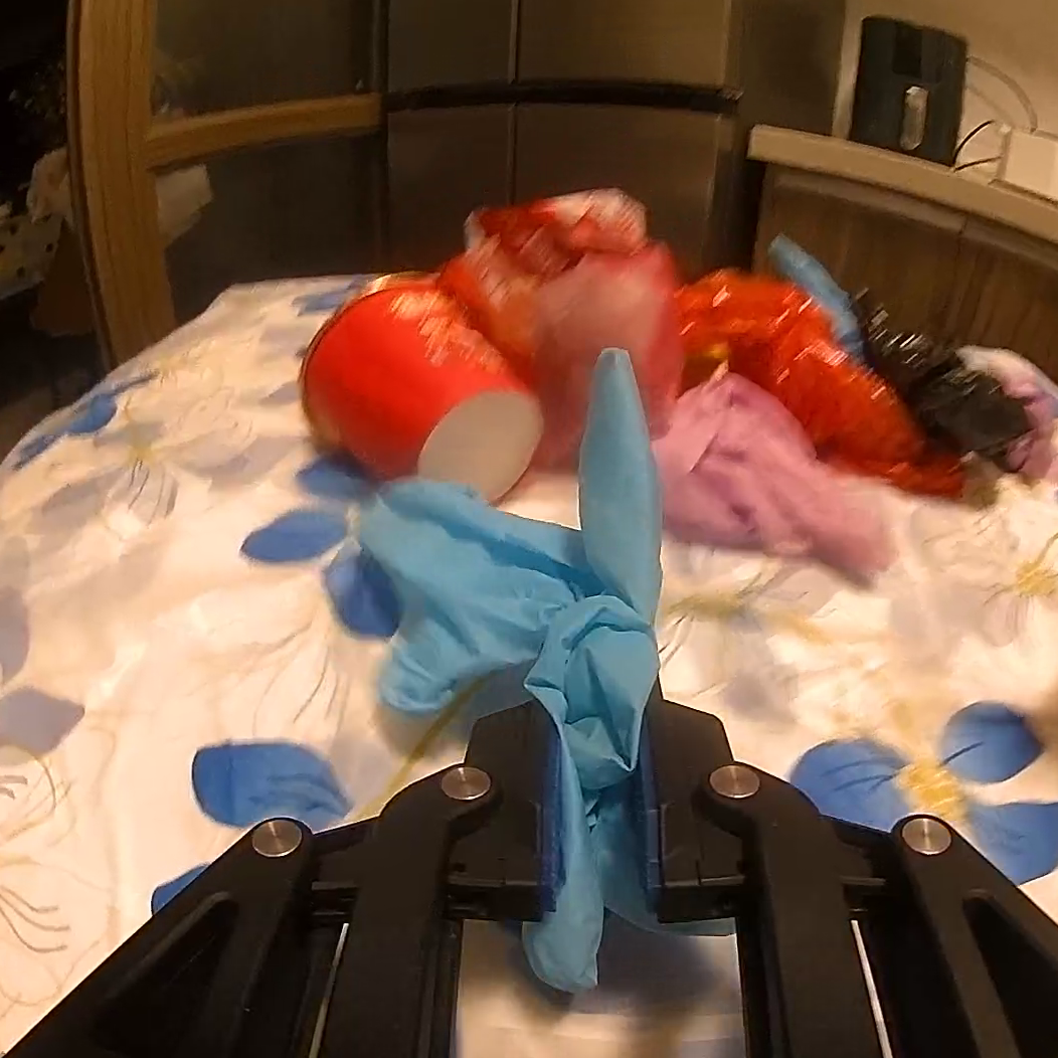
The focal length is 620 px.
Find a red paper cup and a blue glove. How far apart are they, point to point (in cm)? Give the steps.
Red paper cup: at (402, 388), depth ≈ 19.5 cm
Blue glove: at (788, 256), depth ≈ 30.5 cm
Offset in the image plane ≈ 19.4 cm
Depth offset = 30.5 - 19.5 = 11.0 cm
Total distance = √(offset in the image plane² + depth offset²) = √(19.4² + 11.0²) = 22.3 cm
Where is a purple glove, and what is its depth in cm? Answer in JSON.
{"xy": [743, 479], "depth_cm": 21.8}
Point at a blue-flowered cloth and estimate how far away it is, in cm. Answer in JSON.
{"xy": [135, 661], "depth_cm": 14.1}
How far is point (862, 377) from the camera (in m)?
0.24
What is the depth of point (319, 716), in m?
0.14
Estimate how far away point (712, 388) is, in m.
0.24
